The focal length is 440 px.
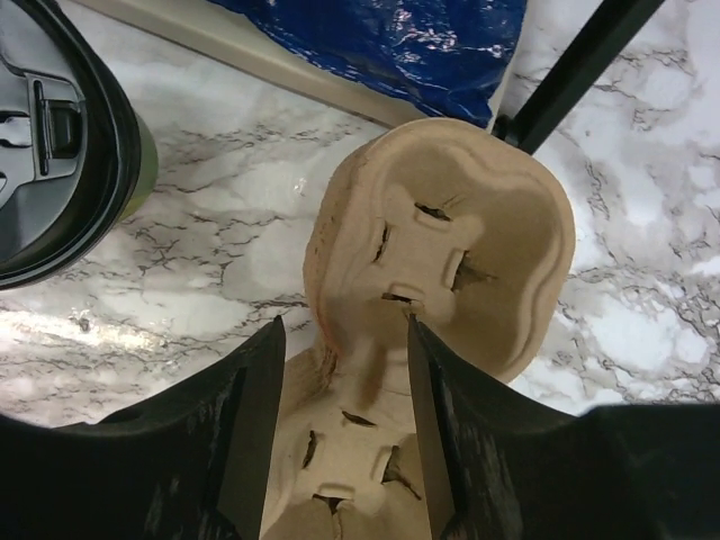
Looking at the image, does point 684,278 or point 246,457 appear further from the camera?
point 684,278

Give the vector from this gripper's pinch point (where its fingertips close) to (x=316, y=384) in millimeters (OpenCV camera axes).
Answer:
(-13, 26, 32)

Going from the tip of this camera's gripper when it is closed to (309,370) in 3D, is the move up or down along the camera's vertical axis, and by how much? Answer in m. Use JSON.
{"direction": "down", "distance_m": 0.022}

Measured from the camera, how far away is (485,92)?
0.17m

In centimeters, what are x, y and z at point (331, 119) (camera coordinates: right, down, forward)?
(-1.8, -8.4, 24.4)

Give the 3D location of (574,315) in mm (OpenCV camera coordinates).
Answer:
(145, 30, 302)

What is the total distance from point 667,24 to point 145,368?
15.07 inches

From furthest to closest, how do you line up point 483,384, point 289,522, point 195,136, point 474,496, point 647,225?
point 647,225
point 195,136
point 289,522
point 483,384
point 474,496

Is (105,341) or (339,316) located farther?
(105,341)

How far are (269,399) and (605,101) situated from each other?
28.0 centimetres

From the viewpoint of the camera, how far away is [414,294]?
217 mm

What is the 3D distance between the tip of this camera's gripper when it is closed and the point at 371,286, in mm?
66

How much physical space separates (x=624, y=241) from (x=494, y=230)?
0.16 m

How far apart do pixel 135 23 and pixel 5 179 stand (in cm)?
13.2

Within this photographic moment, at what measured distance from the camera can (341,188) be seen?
6.75 inches

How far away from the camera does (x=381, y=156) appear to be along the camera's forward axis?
16.4 cm

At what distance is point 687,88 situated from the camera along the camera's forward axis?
29.1cm

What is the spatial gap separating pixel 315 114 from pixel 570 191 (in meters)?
0.17

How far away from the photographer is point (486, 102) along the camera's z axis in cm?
17.2

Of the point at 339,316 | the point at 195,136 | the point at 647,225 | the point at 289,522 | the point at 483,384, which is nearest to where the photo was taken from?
the point at 483,384

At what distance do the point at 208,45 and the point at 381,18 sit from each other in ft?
0.31

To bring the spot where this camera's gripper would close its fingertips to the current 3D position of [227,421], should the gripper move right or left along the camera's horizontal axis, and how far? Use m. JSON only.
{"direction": "left", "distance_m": 0.020}

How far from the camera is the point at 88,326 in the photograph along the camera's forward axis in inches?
9.23

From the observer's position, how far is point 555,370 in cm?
30.6

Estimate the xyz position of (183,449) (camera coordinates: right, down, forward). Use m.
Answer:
(-0.026, 0.026, 0.065)

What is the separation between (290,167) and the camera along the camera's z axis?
0.798ft
